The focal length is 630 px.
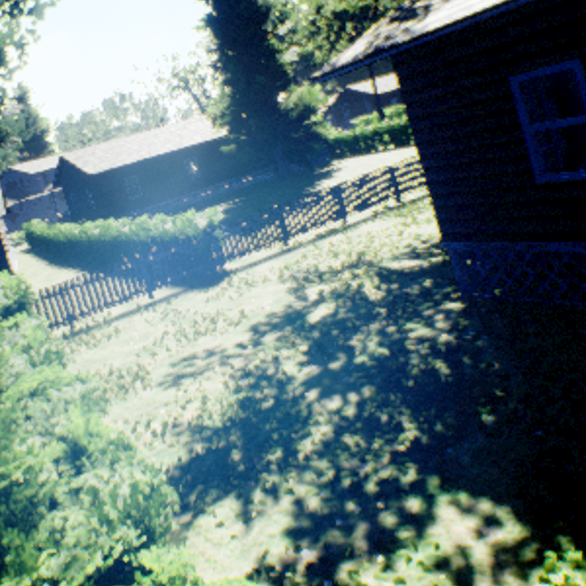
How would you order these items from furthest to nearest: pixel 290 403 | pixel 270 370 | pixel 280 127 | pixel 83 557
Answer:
pixel 280 127 → pixel 270 370 → pixel 290 403 → pixel 83 557

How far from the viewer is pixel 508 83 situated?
9.46 metres

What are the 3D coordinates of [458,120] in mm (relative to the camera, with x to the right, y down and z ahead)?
(2564, -2805, 10399)

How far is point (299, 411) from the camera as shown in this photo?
29.7 feet

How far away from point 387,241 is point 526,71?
8927 millimetres

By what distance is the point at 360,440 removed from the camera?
803cm

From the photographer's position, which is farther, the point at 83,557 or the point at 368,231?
the point at 368,231

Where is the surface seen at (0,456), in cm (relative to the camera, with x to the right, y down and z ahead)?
(-258, 144, 540)

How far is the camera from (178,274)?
20766 mm

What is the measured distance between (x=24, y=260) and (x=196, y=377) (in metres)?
35.5

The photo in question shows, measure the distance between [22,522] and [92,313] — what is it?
1507 centimetres

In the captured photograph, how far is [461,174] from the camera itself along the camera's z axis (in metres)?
10.8

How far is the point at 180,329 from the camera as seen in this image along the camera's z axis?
14538mm

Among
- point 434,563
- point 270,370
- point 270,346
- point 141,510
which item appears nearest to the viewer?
point 141,510

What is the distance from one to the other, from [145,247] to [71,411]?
60.2 ft

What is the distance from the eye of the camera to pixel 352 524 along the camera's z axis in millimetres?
6567

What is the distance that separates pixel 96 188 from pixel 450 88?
118 feet

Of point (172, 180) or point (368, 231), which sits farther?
point (172, 180)

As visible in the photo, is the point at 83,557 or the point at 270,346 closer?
the point at 83,557

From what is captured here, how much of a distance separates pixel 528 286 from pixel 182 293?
32.7 feet

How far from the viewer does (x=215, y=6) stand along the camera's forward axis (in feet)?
137

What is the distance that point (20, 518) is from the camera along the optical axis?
4.35m

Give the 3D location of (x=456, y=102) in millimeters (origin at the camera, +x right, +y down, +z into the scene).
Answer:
(2521, -3062, 10285)
